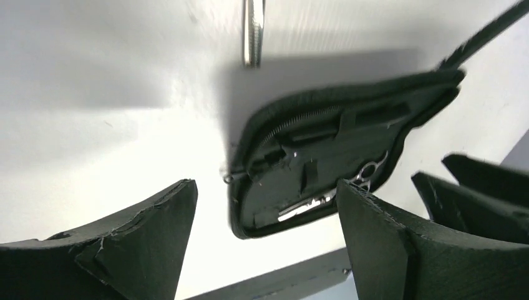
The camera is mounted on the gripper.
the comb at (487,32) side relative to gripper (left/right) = right
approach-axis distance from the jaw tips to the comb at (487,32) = 210 millimetres
